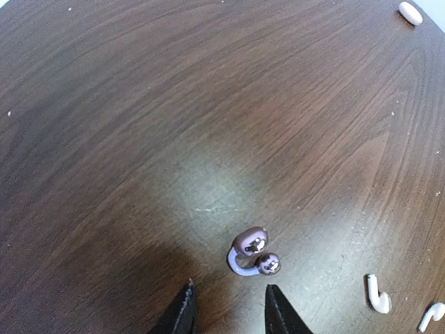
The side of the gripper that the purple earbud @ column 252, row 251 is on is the right.
